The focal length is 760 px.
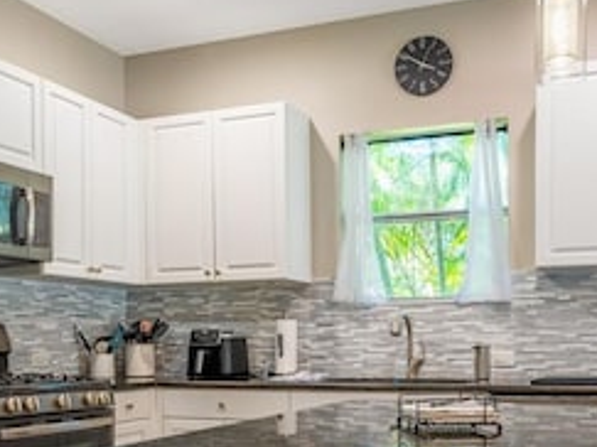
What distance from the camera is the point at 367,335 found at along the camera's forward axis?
13.9 feet

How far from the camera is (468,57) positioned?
423 cm

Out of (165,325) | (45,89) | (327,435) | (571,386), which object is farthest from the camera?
(165,325)

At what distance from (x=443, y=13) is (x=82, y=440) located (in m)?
2.89

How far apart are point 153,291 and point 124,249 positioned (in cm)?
54

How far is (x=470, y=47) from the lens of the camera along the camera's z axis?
4.23 meters

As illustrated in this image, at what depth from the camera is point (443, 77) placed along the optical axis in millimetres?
4255

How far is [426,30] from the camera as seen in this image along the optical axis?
14.2 feet

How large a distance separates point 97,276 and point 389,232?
1.62 m

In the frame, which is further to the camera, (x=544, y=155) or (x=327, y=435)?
(x=544, y=155)

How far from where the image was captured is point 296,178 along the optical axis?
170 inches

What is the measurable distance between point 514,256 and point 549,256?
1.17 ft

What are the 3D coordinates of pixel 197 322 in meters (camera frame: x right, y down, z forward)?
(-0.61, 0.62, 4.62)

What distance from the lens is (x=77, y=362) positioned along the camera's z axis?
427 centimetres

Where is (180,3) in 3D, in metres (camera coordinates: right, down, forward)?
(-0.62, -1.14, 4.28)

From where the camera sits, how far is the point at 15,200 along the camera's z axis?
3.48 m

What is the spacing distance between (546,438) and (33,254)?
2728 millimetres

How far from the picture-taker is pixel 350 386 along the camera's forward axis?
351 cm

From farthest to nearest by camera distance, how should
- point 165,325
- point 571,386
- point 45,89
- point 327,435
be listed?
point 165,325 → point 45,89 → point 571,386 → point 327,435

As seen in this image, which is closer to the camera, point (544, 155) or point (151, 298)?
point (544, 155)

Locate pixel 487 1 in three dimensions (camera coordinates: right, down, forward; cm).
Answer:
(100, -115, 422)

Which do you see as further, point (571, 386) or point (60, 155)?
point (60, 155)

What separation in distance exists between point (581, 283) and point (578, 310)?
0.45 ft
